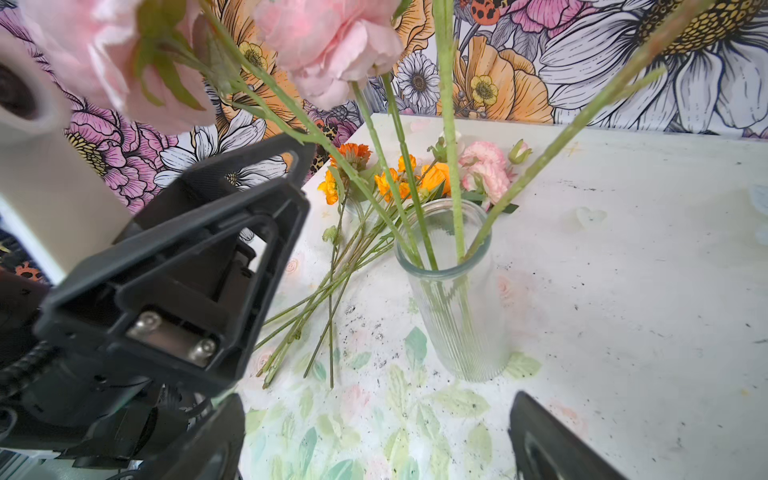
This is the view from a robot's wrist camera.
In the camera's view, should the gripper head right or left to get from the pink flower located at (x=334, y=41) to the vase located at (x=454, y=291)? right
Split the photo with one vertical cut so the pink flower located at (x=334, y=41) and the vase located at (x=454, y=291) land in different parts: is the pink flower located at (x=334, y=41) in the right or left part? left
